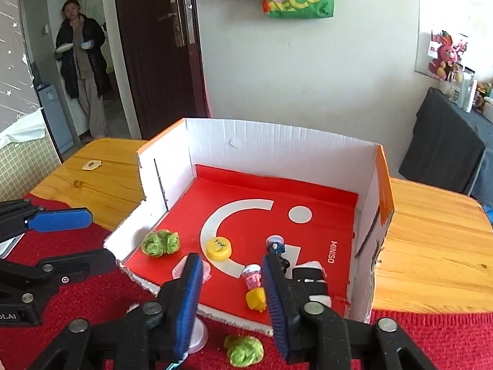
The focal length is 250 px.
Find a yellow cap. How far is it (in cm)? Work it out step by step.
Position in the image: (217, 248)
Opposite edges: (205, 248), (231, 248)
Size in pixels = 231 - 205 = 26 px
True size ~ 2.9 cm
Distance from the camera = focal length * true size / size in pixels = 250 * 2.9 / 26 = 27.9 cm
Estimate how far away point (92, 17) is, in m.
1.839
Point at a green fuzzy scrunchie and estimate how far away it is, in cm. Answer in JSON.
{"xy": [244, 352], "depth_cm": 17.6}
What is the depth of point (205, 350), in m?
0.204
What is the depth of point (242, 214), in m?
0.343
